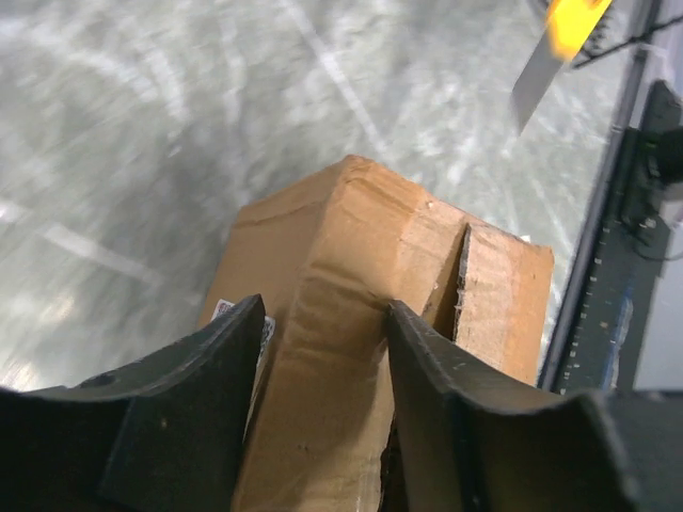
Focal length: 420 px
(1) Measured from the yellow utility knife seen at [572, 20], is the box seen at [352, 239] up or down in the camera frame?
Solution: down
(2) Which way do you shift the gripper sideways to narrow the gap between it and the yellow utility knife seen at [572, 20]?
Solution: right
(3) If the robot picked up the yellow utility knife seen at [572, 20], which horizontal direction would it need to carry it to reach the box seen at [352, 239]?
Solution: left
